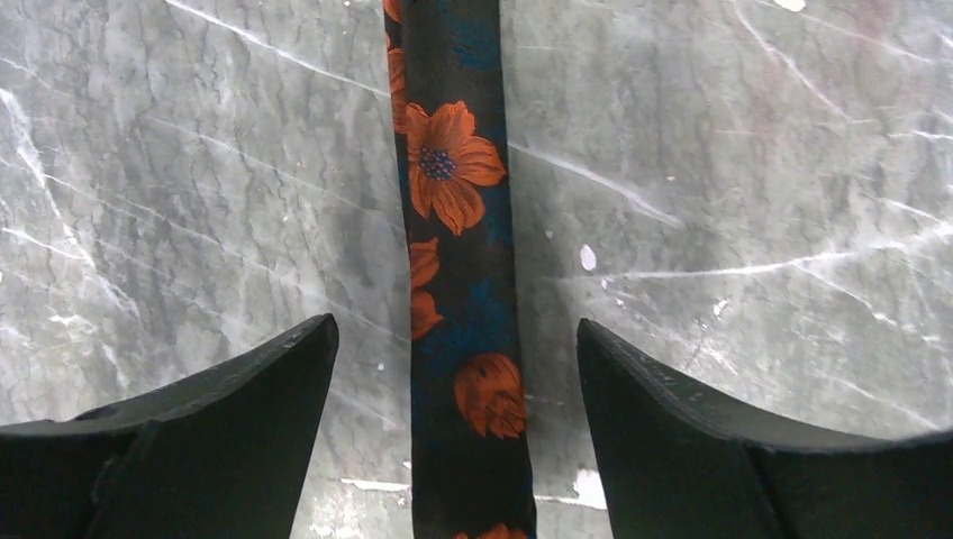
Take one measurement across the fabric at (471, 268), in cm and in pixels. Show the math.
True size ≈ 3.2 cm
Edge pixels: (410, 272), (514, 266)
Size in the image = sqrt((514 - 410)^2 + (272 - 266)^2) = 104 px
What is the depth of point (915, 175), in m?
0.154
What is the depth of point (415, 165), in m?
0.152
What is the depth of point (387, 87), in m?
0.171
